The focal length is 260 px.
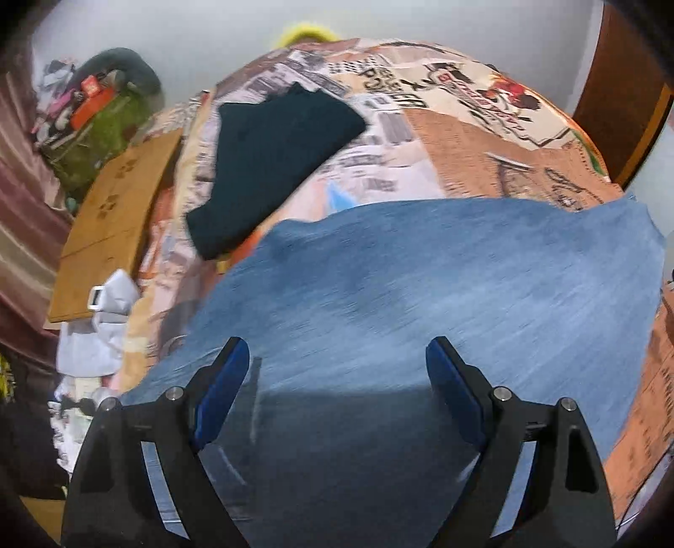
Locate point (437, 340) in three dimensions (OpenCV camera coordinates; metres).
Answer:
(0.041, 0.028, 0.099)

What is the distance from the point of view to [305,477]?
0.085 meters

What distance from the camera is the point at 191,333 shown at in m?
0.162

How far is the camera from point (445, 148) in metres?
0.237

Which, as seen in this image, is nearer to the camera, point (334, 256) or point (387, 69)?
point (334, 256)

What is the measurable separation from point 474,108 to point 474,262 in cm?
37.1

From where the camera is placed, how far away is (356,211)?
179 mm

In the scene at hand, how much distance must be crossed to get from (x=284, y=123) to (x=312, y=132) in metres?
0.074

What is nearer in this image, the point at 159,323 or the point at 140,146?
the point at 159,323

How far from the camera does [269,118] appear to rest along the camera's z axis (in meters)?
0.353

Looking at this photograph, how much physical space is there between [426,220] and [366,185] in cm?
7.0

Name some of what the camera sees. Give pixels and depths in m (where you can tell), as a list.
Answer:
- wooden board [113, 223]
- dark folded garment [269, 159]: 0.277 m

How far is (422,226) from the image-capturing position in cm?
16.3

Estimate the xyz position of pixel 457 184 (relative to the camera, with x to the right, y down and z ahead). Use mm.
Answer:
(111, -81, 210)

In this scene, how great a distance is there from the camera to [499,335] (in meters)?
0.110

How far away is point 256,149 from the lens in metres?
0.311

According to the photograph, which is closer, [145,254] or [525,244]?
[525,244]

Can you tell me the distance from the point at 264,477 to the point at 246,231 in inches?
9.24
